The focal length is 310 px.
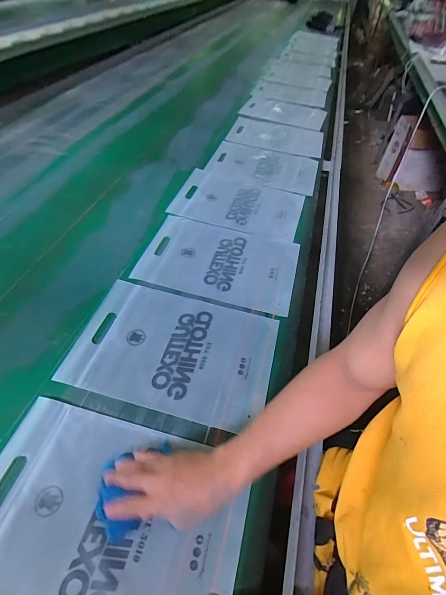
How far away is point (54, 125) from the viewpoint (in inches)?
44.63

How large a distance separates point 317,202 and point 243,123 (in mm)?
517

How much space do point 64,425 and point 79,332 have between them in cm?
18.2

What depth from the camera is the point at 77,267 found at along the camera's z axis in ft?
2.388

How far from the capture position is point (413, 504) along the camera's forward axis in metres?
0.242

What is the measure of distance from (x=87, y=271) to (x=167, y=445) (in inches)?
17.13

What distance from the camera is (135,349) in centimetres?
59.8

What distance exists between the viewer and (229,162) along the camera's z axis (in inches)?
42.58

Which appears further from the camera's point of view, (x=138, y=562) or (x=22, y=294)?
(x=22, y=294)

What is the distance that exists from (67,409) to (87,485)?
121 millimetres

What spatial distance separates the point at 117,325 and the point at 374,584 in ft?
1.732

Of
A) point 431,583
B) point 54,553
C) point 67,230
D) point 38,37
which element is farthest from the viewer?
point 38,37

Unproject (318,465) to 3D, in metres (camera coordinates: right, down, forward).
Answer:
(0.151, 0.266, 0.496)

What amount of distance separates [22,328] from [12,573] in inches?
15.03

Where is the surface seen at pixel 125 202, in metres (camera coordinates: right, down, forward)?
(-0.274, -0.265, 0.877)

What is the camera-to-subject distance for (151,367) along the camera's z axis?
1.891 feet

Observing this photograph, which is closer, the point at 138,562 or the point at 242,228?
the point at 138,562

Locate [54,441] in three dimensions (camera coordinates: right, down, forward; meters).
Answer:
(-0.260, 0.223, 0.483)

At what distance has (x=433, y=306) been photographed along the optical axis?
21.1cm

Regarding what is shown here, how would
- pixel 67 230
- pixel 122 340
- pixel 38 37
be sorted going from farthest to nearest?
pixel 38 37 > pixel 67 230 > pixel 122 340

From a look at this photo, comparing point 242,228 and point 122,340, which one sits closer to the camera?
point 122,340

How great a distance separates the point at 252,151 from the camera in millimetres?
1138

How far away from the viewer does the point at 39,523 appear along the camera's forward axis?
1.370 ft
